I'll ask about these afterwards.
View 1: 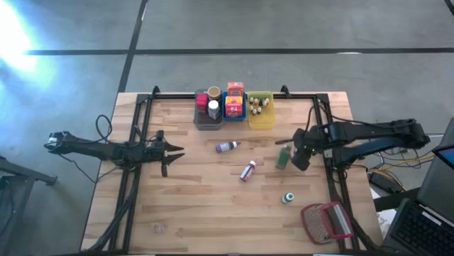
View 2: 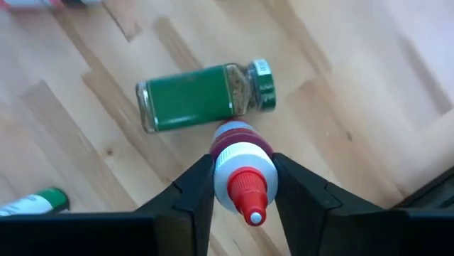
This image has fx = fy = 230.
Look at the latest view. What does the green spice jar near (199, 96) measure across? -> About 4.0 cm.
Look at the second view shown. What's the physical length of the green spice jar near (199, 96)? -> Looks like 10.5 cm.
